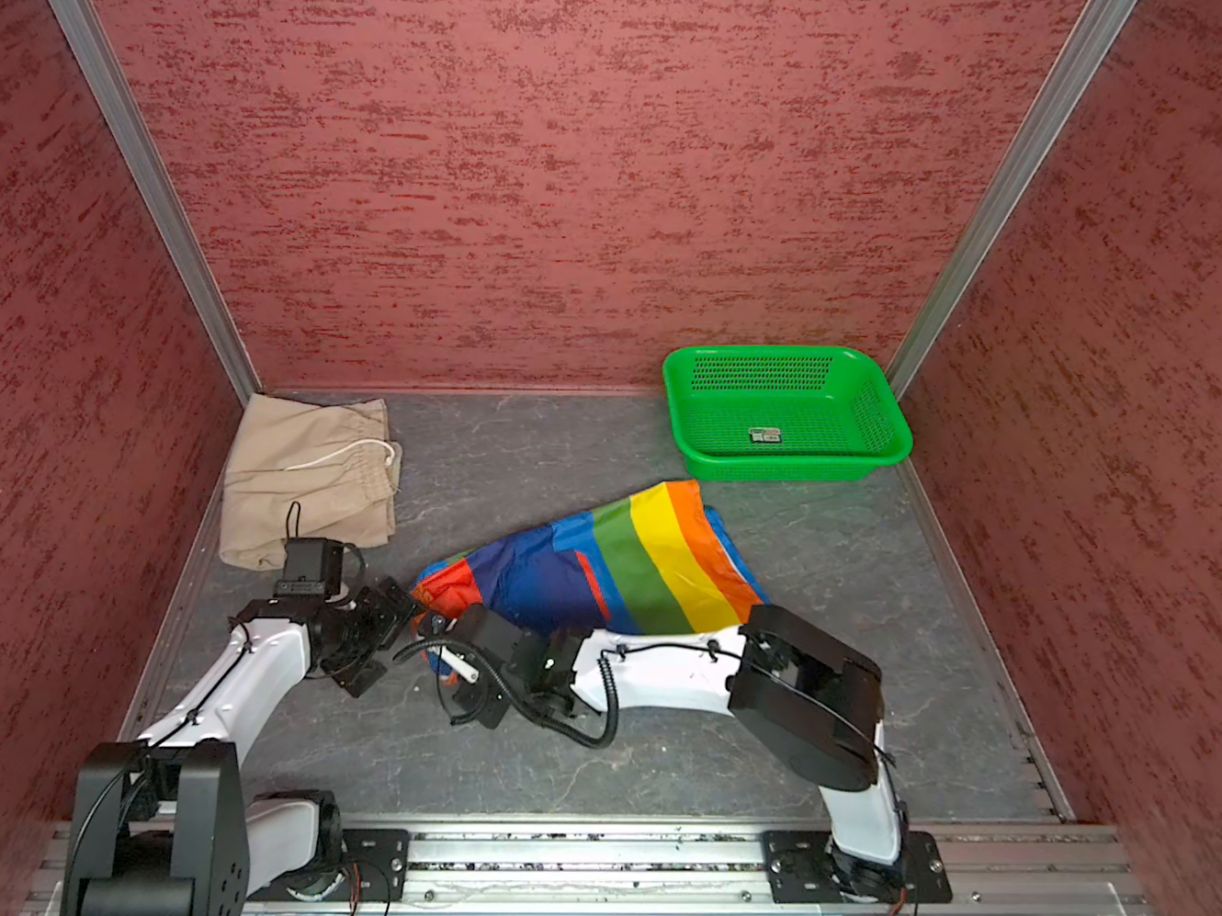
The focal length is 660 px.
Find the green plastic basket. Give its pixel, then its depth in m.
(821, 415), 1.212 m
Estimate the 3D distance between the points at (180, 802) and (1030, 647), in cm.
103.8
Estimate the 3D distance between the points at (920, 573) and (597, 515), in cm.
50.0
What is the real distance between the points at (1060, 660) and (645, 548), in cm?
55.4
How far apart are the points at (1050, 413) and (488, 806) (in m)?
0.89
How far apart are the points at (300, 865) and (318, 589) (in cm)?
25.5
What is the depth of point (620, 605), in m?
0.95
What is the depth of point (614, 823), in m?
0.81
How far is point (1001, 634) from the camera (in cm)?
98.3
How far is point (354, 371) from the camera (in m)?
1.24
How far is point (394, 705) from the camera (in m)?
0.87
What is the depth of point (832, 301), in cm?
111.9
